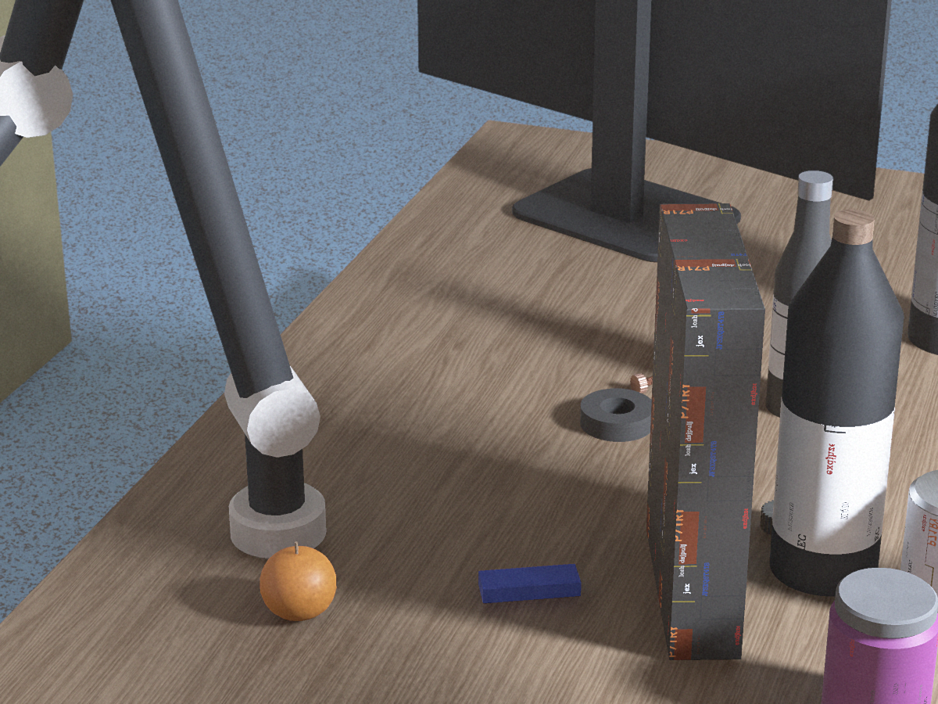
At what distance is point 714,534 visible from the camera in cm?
154.4

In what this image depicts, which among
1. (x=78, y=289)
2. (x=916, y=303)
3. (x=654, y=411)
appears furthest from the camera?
(x=78, y=289)

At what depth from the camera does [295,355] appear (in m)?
2.053

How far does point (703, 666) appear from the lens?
62.54 inches

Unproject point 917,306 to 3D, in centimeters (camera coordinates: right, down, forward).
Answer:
(44.1, -4.5, 205.1)

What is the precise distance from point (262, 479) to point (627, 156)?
74.3cm

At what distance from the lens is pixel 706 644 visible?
1.588 m

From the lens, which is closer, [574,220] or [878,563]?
[878,563]

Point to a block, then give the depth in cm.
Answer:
(529, 583), 166.3 cm

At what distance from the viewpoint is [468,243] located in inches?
90.22

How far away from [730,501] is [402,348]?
60.4cm

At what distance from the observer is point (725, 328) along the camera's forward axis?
4.811 ft

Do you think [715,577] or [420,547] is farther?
[420,547]

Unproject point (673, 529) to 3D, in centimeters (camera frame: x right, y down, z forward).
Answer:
(15.2, 13.3, 155.7)

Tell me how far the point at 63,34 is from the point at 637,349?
0.735m

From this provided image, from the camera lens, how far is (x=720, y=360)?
1478 mm

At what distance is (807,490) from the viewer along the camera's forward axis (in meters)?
1.637

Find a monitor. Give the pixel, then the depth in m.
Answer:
(674, 91), 2.243 m

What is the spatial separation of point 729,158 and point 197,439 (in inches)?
26.77
